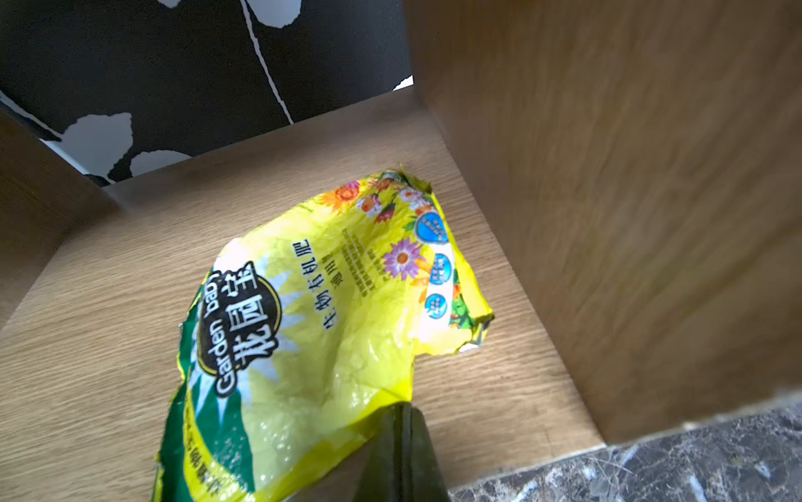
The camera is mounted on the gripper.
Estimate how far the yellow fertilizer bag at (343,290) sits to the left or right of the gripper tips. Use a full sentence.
The lateral offset of the yellow fertilizer bag at (343,290) from the gripper fingertips is 20 mm to the left.
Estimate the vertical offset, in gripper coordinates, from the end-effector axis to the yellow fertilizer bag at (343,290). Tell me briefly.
It's 32 mm up.
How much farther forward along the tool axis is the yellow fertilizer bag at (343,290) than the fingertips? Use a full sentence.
The forward offset of the yellow fertilizer bag at (343,290) from the gripper's fingertips along the gripper's axis is 25 mm.
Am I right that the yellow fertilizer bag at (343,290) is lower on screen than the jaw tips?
No.
